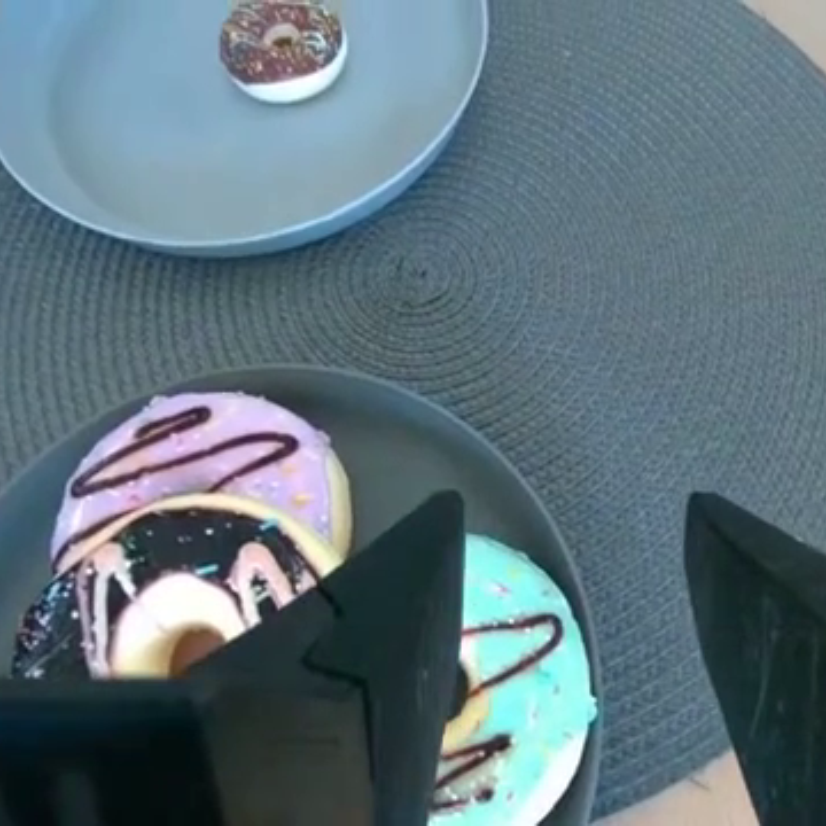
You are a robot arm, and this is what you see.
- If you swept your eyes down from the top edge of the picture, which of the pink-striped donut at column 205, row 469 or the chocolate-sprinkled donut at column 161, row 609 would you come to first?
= the pink-striped donut
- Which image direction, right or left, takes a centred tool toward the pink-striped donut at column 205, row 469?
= left
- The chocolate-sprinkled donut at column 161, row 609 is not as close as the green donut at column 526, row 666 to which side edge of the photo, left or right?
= right
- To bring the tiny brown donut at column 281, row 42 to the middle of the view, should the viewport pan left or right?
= left
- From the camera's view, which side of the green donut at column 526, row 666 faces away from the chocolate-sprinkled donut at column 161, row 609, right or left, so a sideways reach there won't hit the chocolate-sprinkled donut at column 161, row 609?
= right
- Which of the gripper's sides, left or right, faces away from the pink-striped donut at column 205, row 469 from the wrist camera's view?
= right
